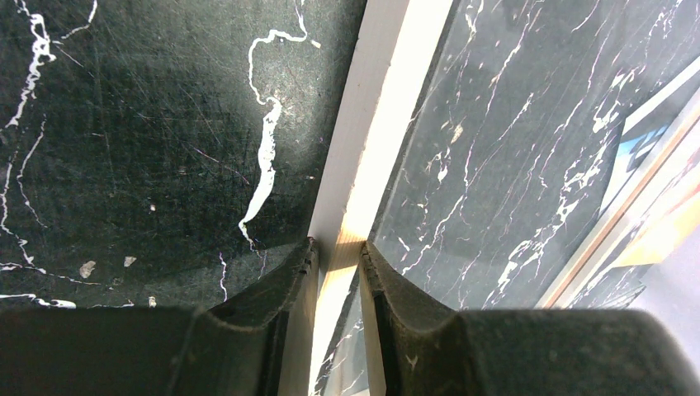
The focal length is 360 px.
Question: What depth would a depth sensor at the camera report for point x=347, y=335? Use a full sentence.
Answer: The camera is separated from point x=347, y=335 by 0.225 meters.

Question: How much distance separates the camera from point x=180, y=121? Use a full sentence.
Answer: The camera is separated from point x=180, y=121 by 0.102 meters.

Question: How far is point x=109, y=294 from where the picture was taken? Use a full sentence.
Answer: The distance from the camera to point x=109, y=294 is 0.124 meters.

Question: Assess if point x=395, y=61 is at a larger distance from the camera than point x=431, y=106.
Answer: No

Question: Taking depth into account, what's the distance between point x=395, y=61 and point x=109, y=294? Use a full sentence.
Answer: The distance of point x=395, y=61 from point x=109, y=294 is about 0.125 meters.

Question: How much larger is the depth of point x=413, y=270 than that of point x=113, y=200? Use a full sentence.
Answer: With point x=113, y=200 set to zero depth, point x=413, y=270 sits at 0.113 meters.

